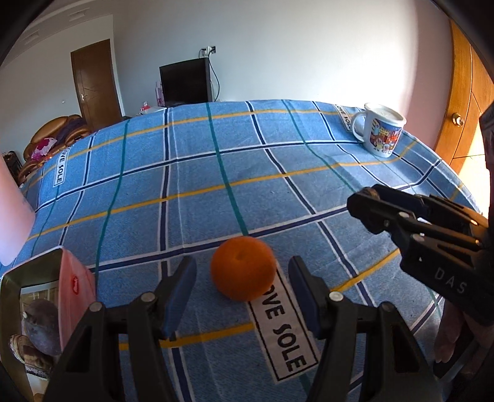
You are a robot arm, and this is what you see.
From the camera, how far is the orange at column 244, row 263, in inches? 4.6 inches.
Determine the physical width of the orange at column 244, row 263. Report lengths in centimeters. 4.3 centimeters.
